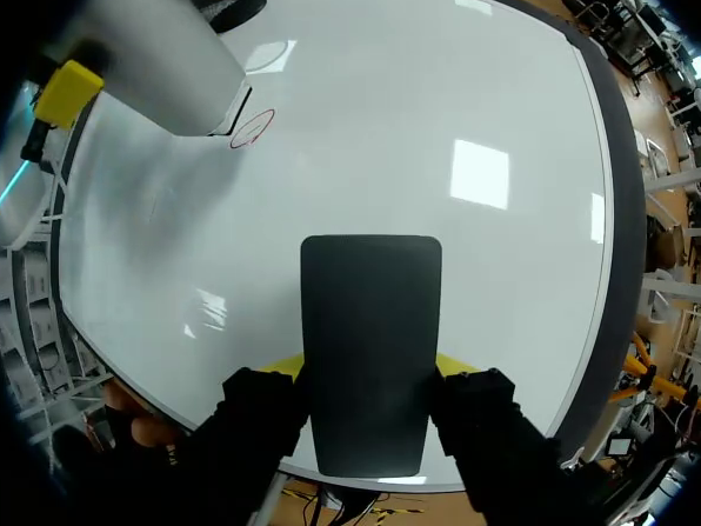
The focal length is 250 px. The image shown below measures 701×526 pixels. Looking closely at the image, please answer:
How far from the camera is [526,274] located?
0.15m

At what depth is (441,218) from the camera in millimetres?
158

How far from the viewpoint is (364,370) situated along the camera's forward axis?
3.26 inches

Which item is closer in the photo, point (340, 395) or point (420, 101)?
point (340, 395)

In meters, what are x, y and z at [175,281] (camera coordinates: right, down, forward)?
(-0.161, 0.017, 0.187)

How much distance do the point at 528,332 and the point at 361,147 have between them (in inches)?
7.50

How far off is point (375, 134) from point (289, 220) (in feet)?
0.29

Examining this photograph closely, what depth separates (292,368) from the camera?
0.09 metres

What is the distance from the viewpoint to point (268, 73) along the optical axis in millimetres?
169

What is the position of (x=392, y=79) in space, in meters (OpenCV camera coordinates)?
(0.031, -0.147, 0.157)

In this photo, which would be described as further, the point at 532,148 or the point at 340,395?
the point at 532,148

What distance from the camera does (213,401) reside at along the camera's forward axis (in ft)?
0.62

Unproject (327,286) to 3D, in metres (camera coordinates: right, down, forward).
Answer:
(-0.008, 0.008, 0.083)

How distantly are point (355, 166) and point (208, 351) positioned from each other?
0.644ft

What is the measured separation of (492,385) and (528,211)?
0.15 metres

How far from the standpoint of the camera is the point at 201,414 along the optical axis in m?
0.19

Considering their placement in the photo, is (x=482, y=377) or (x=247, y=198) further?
(x=247, y=198)

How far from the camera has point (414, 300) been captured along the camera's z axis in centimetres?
8.2

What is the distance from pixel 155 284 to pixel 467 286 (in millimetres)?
278

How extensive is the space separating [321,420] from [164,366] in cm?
22.8

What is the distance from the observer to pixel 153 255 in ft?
0.62
